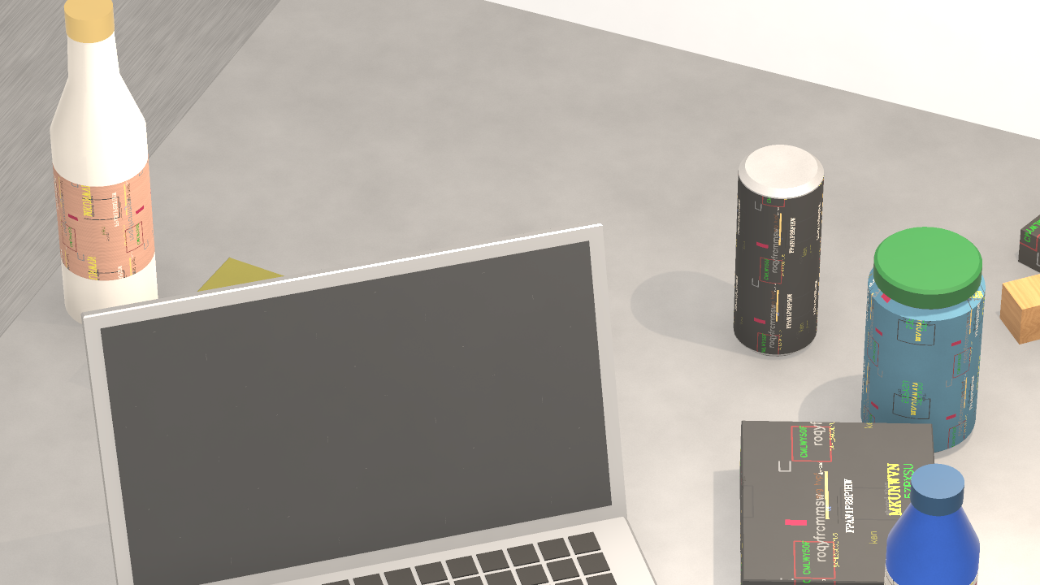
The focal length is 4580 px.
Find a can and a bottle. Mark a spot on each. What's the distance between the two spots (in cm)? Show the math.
Can: pixel (777, 249), depth ≈ 284.1 cm
Bottle: pixel (101, 172), depth ≈ 284.6 cm
Offset across the image ≈ 42.3 cm
Depth offset = 284.6 - 284.1 = 0.5 cm
Distance = sqrt(offset across the image^2 + depth offset^2) = sqrt(42.3^2 + 0.5^2) = 42.3 cm
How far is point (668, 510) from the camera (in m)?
2.786
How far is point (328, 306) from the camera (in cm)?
266.6
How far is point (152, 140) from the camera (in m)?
4.381
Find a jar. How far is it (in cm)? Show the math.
Location: (924, 333)
Edge pixels: (916, 423), (931, 227)
Size in the image = sqrt((931 - 916)^2 + (423 - 227)^2) = 197 px
Physical size ≈ 12.1 cm
Distance = focal length * physical size / size in the image = 4580 * 12.1 / 197 = 281.3 cm
